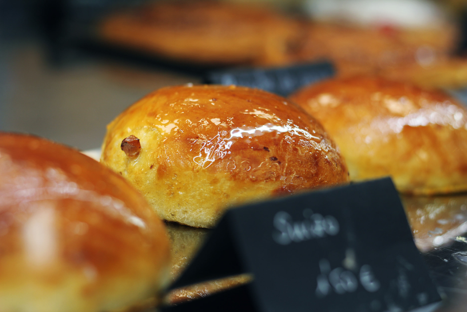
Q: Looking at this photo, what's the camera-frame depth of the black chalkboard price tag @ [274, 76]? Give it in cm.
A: Looks like 48.3 cm.
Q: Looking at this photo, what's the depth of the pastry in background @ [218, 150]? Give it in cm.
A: Looks like 29.0 cm.
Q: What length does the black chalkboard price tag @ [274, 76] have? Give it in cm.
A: Somewhere around 8.7 cm.
